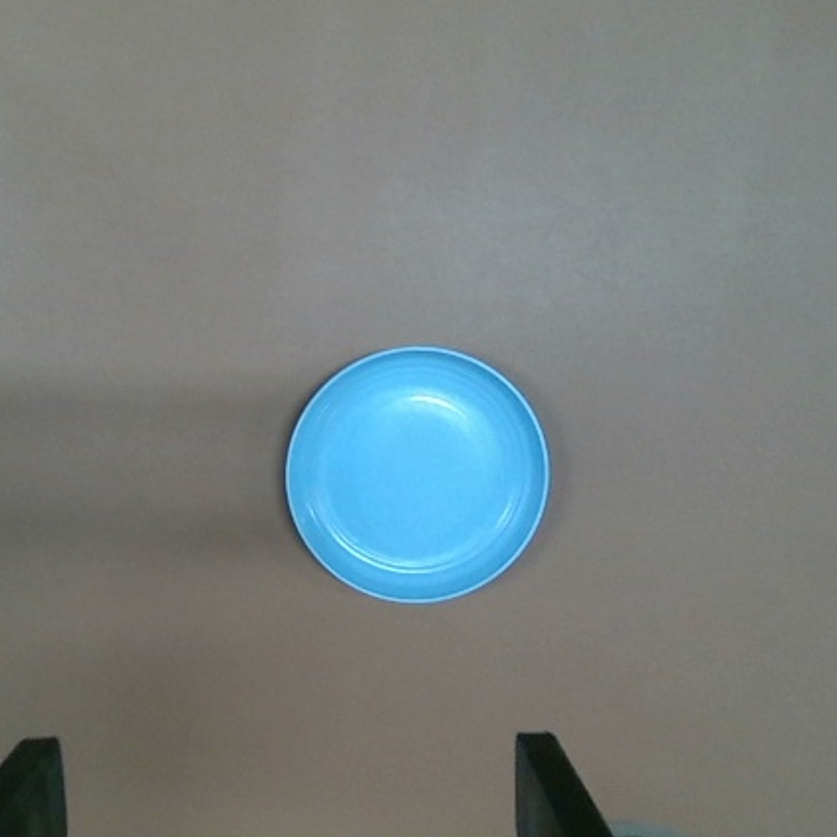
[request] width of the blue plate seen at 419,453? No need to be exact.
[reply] approx. 8 inches
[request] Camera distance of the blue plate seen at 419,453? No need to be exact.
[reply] approx. 23 inches
